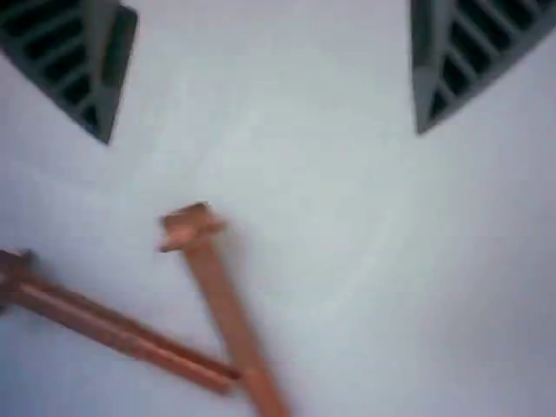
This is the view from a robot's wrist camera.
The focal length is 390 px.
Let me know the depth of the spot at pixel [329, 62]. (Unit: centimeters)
Approximately 23.8 centimeters
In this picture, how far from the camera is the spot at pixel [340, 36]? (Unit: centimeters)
Approximately 23.8 centimeters
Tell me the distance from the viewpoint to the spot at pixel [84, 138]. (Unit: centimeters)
Approximately 23.4 centimeters
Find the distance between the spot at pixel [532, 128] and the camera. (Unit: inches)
Approximately 9.5 inches
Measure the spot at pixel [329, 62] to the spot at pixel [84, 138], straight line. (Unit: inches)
Approximately 6.0 inches
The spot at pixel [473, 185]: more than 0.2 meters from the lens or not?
Yes
